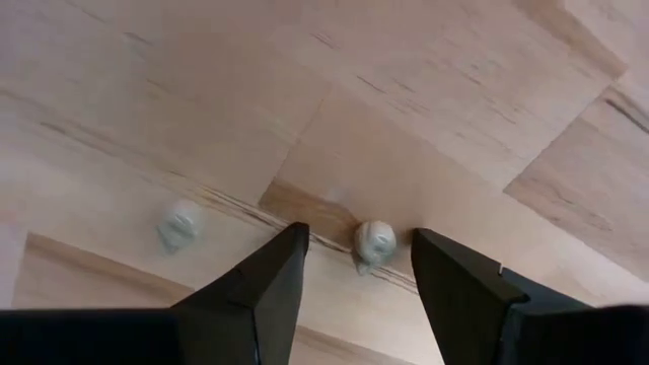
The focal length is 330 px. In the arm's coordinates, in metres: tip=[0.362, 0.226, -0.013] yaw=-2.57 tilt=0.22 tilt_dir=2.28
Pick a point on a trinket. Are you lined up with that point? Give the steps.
Trinket: at (374, 240)
Going straight down, the gripper lands at: (362, 237)
Gap right in the image ≈ 0.002 m
Gap up in the image ≈ 0.007 m
Image right, in the arm's axes = (cos(yaw), sin(yaw)) = (cos(-2.57), sin(-2.57)) = (-0.841, -0.541)
Image up, in the arm's axes = (-sin(yaw), cos(yaw)) = (0.541, -0.841)
Move = gap right × image right + gap up × image up = 0.002 × (-0.841, -0.541) + 0.007 × (0.541, -0.841) = (0.002, -0.007) m
Target = tip + move = (0.362, 0.226) + (0.002, -0.007) = (0.364, 0.219) m
Distance to move = √(0.002² + (-0.007)²) = 0.007 m
Lined up (within 0.02 m)? 0.007 < 0.02, so yes
